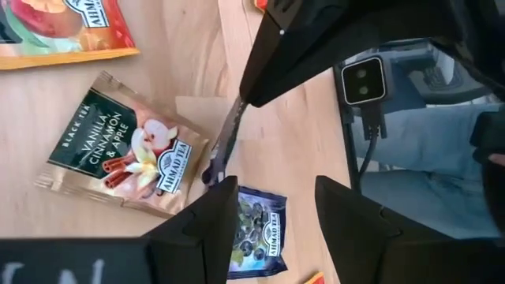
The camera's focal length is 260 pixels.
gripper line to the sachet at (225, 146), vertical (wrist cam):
1.3 centimetres up
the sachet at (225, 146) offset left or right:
2.4 centimetres to the left
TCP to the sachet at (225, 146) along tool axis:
1.8 centimetres
